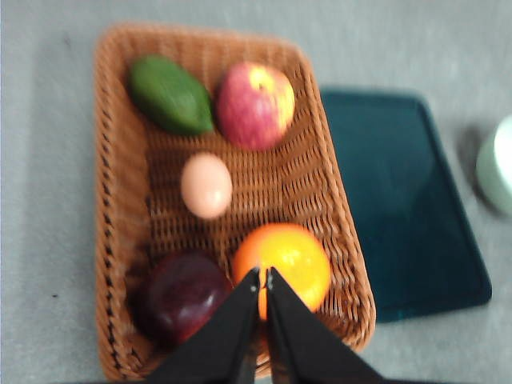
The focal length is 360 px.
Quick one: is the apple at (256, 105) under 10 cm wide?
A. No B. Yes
B. Yes
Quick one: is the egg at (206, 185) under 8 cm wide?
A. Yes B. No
A. Yes
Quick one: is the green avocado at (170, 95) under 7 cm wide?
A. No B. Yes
B. Yes
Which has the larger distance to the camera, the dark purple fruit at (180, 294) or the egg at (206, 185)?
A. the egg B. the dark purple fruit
A. the egg
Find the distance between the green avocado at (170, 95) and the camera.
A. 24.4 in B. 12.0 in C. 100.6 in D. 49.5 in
B. 12.0 in
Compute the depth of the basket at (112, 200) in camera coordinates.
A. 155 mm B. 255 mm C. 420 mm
B. 255 mm
